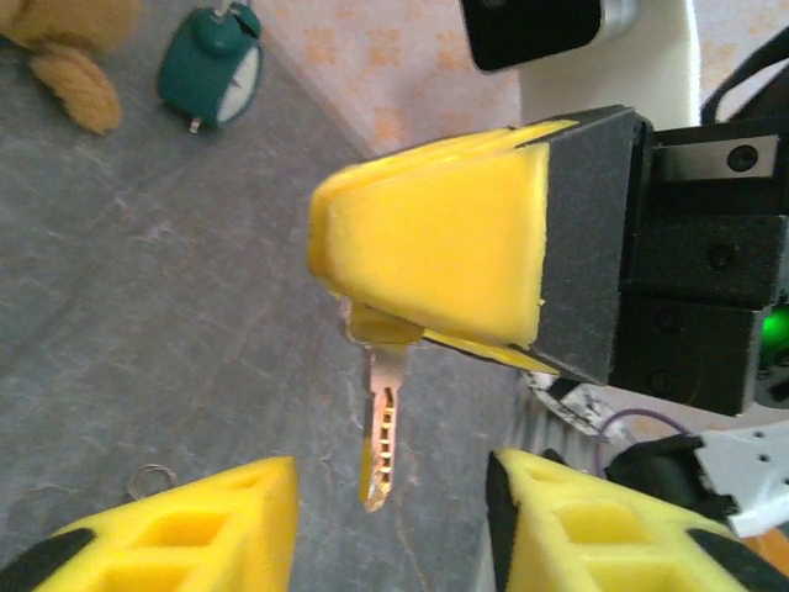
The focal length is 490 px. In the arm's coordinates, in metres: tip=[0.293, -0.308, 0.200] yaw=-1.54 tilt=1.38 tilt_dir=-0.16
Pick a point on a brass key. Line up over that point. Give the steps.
Brass key: at (384, 426)
Where the gripper would land: (394, 476)
Error right in the picture ≈ -0.008 m
Error up in the picture ≈ 0.005 m
Picture right, in the arm's axes = (cos(yaw), sin(yaw)) = (cos(-1.54), sin(-1.54)) = (0.031, -1.000)
Picture up, in the arm's axes = (-sin(yaw), cos(yaw)) = (1.000, 0.031)
Move = error right × picture right + error up × picture up = -0.008 × (0.031, -1.000) + 0.005 × (1.000, 0.031) = (0.005, 0.008) m
Goal = tip + move = (0.293, -0.308) + (0.005, 0.008) = (0.298, -0.300) m
Distance to move = √(0.005² + 0.008²) = 0.009 m
Already lined up (within 0.02 m)? 0.009 < 0.02, so yes
